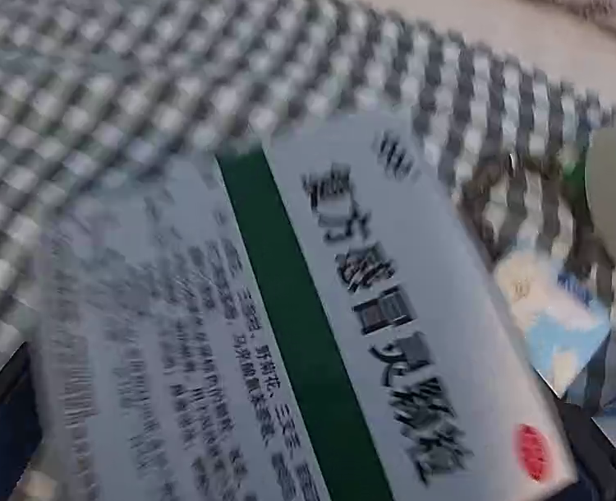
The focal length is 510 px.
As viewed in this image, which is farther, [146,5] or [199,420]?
[146,5]

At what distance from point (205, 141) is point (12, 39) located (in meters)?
0.135

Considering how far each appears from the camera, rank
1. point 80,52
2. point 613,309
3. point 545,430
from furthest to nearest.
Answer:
1. point 80,52
2. point 613,309
3. point 545,430

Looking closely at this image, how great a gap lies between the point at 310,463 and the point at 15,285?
0.146m

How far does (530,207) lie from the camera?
22.3 centimetres

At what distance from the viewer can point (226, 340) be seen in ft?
0.266

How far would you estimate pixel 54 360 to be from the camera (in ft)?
0.268

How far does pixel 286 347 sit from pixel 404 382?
0.019m

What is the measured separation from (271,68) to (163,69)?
5.4 cm

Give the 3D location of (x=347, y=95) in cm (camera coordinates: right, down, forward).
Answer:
(2.0, -7.5, 23.9)

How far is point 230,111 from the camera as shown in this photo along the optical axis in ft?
0.732

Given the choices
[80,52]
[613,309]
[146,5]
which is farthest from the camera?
[146,5]

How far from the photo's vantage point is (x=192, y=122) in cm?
21.8

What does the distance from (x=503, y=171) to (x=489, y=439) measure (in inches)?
7.23

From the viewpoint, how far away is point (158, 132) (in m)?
0.213

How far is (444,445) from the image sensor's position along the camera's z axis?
7.1 cm

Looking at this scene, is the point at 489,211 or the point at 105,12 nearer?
the point at 489,211

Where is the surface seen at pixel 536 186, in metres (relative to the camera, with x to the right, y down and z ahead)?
(0.113, -0.029, 0.230)

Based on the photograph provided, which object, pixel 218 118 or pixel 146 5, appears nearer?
pixel 218 118

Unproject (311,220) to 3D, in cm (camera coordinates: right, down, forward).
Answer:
(0.1, -0.5, 8.8)

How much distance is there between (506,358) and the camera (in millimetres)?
76

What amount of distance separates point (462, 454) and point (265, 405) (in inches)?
1.23

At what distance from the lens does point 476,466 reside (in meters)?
0.069
